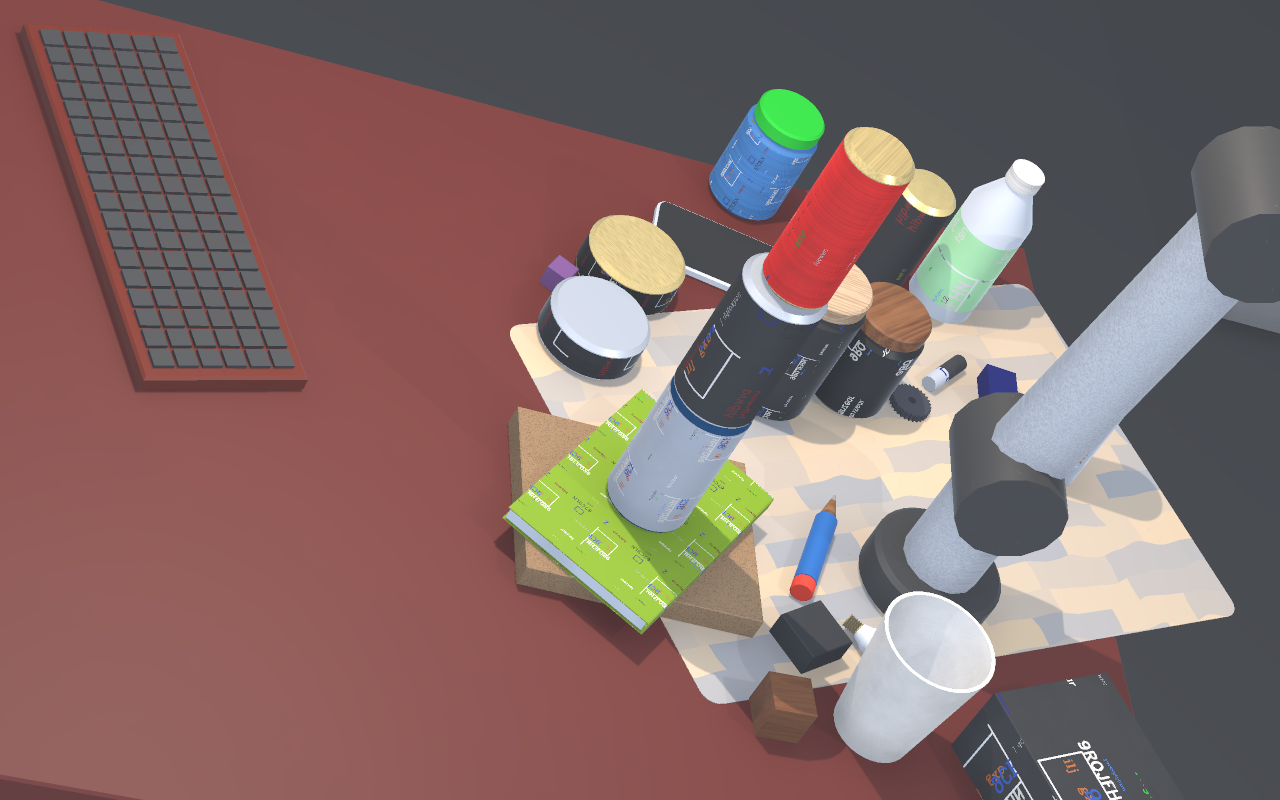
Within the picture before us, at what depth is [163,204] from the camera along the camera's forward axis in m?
2.40

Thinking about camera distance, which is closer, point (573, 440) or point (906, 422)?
point (573, 440)

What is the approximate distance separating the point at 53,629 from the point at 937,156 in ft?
7.36

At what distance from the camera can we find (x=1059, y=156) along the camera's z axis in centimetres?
428.3

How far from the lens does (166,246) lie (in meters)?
2.37

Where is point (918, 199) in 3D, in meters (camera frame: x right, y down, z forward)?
(0.226, -0.163, 2.596)

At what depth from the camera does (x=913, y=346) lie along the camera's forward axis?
2.54 m

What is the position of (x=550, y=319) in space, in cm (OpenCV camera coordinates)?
(-6.9, -6.2, 248.1)

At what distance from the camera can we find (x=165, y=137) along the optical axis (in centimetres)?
245.0

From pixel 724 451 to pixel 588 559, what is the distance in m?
0.13

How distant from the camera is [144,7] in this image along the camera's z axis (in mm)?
3699

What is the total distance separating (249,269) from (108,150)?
0.14m

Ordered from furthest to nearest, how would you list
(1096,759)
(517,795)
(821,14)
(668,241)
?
(821,14) > (668,241) > (1096,759) > (517,795)

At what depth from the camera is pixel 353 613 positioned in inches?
87.89

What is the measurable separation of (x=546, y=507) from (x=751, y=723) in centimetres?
21.6

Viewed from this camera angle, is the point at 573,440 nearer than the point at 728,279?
Yes

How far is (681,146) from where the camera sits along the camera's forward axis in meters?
3.95

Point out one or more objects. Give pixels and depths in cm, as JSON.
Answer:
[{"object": "bottle", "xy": [977, 244], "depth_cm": 266.7}, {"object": "cube", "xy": [557, 272], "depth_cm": 253.0}]
